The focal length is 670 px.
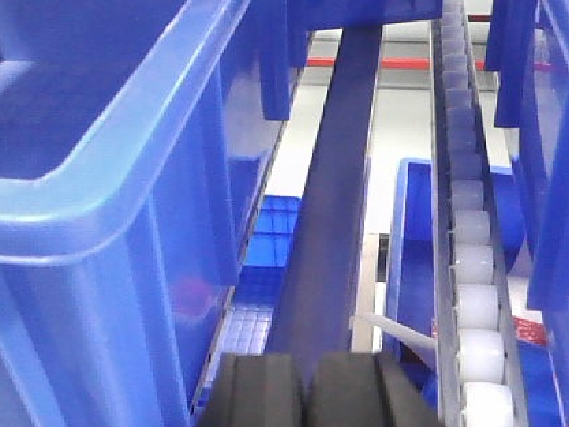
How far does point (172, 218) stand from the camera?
25.1cm

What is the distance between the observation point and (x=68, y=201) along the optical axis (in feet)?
0.55

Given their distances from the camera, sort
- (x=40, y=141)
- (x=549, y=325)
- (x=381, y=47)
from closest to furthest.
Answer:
(x=549, y=325)
(x=40, y=141)
(x=381, y=47)

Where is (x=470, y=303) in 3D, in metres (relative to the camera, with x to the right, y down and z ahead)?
(0.106, 0.051, 0.382)

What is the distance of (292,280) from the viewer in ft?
1.20

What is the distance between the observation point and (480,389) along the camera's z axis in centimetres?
33.0

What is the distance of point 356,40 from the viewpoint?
615mm

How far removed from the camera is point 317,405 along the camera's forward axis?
9.8 cm

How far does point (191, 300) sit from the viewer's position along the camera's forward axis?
29.6cm

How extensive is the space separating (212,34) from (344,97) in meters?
0.30

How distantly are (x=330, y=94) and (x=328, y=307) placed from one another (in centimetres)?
24.7

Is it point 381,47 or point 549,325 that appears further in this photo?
point 381,47

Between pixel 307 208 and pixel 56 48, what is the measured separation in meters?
0.33

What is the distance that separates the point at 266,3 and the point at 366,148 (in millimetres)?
124

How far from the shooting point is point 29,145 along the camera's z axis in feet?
1.75

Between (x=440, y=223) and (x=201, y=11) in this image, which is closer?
(x=201, y=11)

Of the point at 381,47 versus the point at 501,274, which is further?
the point at 381,47

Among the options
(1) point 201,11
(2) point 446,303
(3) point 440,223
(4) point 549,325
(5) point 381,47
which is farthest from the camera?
(5) point 381,47

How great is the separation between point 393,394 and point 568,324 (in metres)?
0.22

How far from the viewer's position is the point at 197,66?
0.24m

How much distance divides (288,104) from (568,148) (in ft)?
0.81

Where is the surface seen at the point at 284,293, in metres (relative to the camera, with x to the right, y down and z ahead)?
(0.000, 0.043, 0.358)

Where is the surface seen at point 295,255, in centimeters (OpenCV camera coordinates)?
(0.6, 2.4, 38.4)
